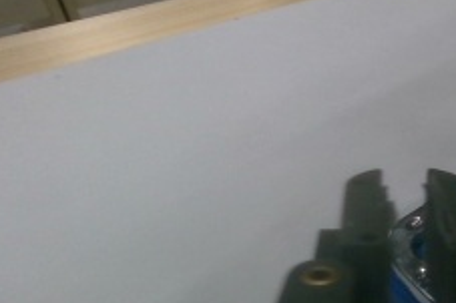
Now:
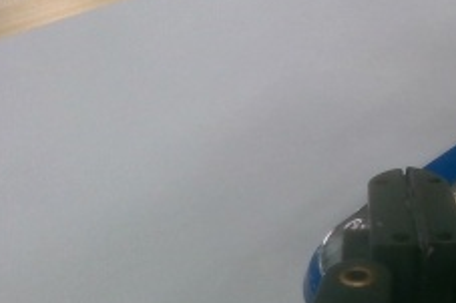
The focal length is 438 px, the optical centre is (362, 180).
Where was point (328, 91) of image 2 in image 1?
[383, 116]
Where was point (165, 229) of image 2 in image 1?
[251, 219]
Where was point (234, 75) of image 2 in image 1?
[301, 98]
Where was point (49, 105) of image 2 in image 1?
[148, 112]
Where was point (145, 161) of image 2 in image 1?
[231, 163]
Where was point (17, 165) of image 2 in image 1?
[125, 159]
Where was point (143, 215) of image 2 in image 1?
[232, 206]
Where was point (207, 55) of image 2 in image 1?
[278, 79]
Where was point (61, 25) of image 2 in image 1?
[152, 46]
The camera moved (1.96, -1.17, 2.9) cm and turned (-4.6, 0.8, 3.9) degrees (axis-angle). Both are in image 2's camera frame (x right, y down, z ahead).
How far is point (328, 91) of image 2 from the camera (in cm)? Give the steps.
Same point in image 1: (383, 116)
Lens distortion: small
Without the rotation = (383, 116) rotated by (4.6, -0.8, -3.9) degrees = (371, 79)
Parallax in x = 371 − 328 = 43 px
Pixels from centre = 371 − 362 = 9 px
Depth = (focal length × move right − pixels from centre × move ahead) ÷ parallax = (438 × 1.96 − 9 × 2.9) ÷ 43 = (858.48 − 26.1) ÷ 43 = 832.38 ÷ 43 = 19.4 cm
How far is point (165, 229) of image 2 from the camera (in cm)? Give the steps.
Same point in image 1: (251, 219)
Lens distortion: small
Without the rotation = (251, 219) rotated by (4.6, -0.8, -3.9) degrees = (247, 191)
Parallax in x = 247 − 165 = 82 px
Pixels from centre = 247 − 362 = -115 px
Depth = (focal length × move right − pixels from centre × move ahead) ÷ parallax = (438 × 1.96 − (-115) × 2.9) ÷ 82 = (858.48 − (-333.5)) ÷ 82 = 1191.98 ÷ 82 = 14.5 cm
